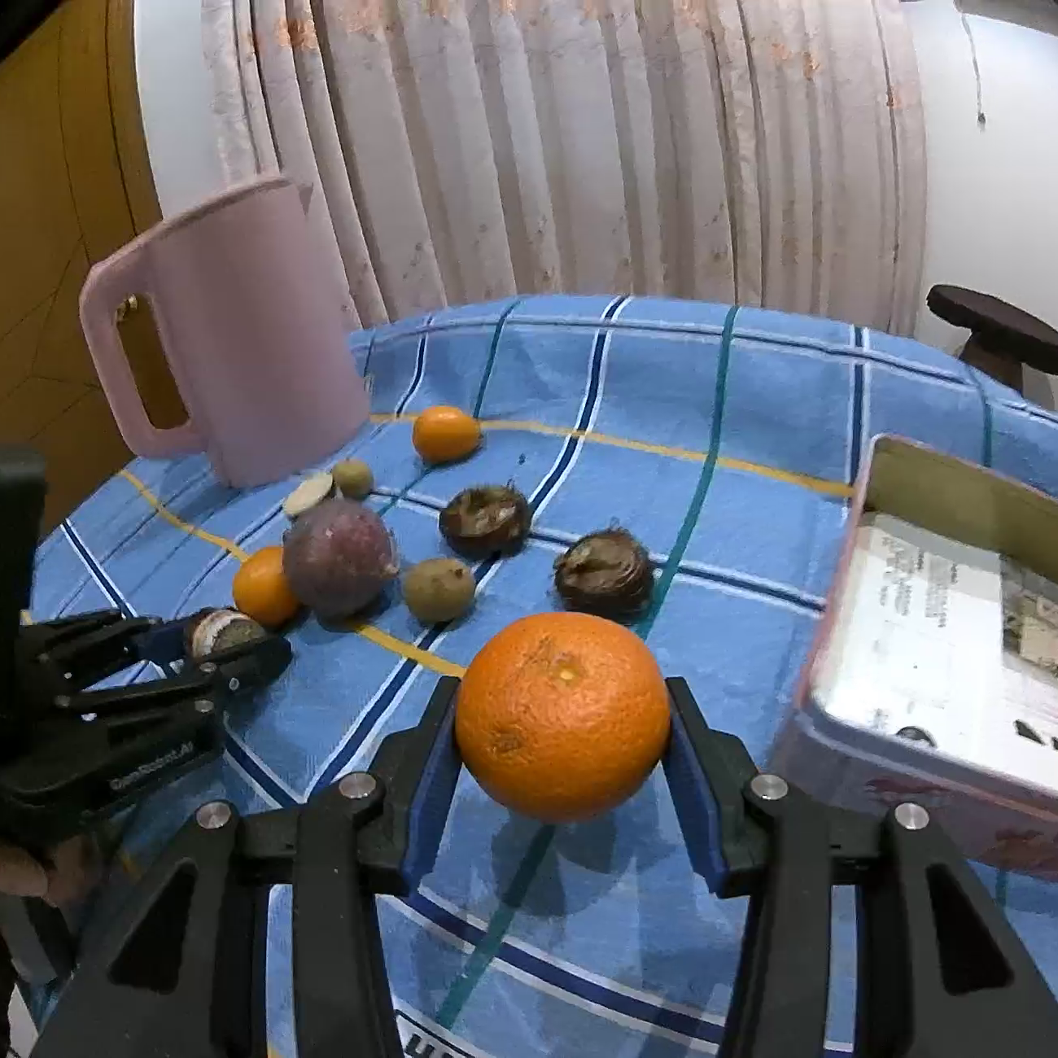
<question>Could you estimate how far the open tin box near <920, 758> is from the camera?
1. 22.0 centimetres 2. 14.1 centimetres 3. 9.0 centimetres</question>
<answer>3</answer>
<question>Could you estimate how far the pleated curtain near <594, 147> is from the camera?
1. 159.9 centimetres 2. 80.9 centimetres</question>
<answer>2</answer>
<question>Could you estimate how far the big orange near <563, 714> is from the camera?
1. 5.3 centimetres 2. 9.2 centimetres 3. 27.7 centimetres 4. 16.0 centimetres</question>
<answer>2</answer>
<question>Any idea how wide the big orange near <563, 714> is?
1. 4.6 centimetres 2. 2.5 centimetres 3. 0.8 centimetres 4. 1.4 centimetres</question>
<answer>1</answer>
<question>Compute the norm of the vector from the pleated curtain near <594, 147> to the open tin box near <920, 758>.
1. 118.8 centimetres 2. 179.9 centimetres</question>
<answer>1</answer>
